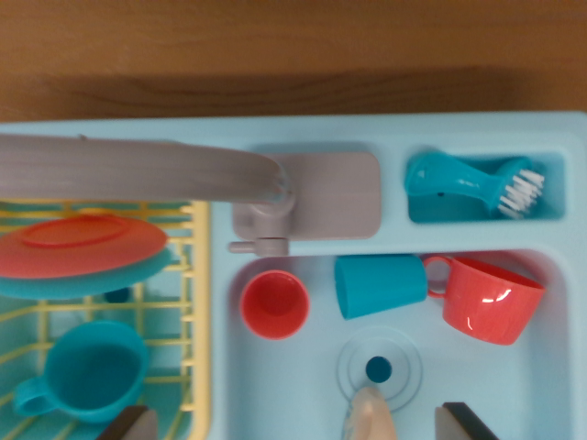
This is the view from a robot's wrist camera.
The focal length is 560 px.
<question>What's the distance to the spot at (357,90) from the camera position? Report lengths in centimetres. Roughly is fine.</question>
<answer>43</answer>
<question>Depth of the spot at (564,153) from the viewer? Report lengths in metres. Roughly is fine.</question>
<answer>0.33</answer>
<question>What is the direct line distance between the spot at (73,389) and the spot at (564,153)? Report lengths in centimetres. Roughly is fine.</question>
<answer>32</answer>
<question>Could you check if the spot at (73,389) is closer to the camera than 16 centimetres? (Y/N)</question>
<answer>N</answer>
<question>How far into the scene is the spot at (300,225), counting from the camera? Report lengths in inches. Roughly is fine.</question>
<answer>12</answer>
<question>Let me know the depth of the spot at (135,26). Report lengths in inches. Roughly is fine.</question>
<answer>17</answer>
